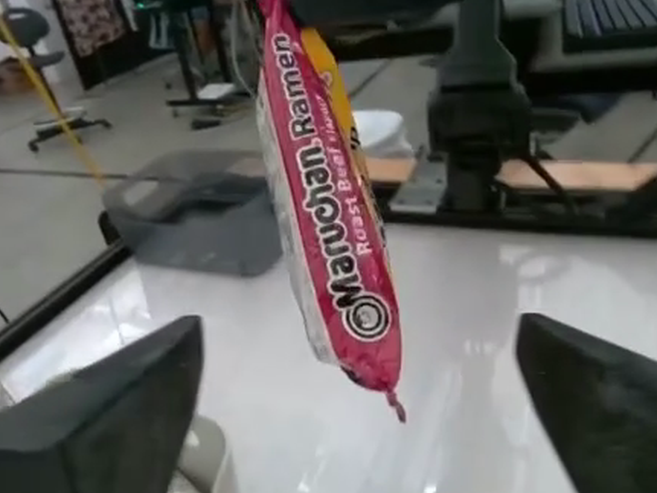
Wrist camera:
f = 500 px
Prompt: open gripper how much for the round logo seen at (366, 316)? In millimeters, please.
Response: Looks like 11 mm.

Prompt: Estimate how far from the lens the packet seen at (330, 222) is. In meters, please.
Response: Close to 0.138 m.

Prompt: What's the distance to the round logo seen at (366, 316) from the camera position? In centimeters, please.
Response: I'd say 12.8 cm.

